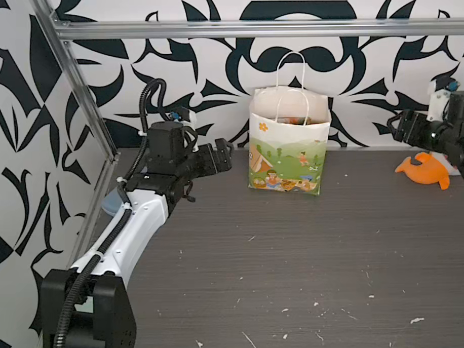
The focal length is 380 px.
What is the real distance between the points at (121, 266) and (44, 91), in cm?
70.4
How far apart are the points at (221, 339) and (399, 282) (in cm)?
45.1
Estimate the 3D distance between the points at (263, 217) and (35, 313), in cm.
67.0
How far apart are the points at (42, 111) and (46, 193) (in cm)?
20.0
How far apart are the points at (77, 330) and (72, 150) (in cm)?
75.1
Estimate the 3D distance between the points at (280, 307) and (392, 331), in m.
0.261
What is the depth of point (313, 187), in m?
1.081
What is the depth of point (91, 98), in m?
1.114
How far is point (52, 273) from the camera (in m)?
0.466
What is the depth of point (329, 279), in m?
0.946
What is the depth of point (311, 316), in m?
0.897
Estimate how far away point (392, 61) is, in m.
1.047
